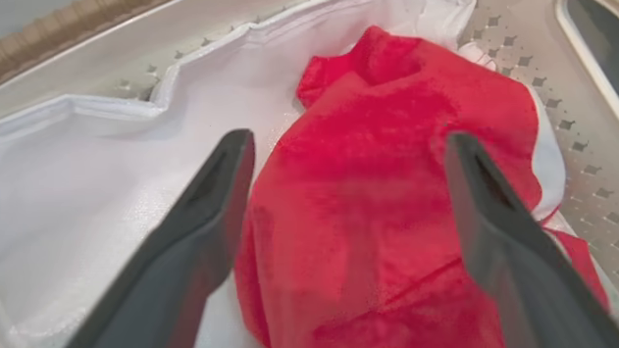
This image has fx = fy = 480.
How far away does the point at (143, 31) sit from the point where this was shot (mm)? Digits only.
171
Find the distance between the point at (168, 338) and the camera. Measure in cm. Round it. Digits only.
7
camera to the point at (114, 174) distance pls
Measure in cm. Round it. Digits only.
22
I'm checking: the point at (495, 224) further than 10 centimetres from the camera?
Nope
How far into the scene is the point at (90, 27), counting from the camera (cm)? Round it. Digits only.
16
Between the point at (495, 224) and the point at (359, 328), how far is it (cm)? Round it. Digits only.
12
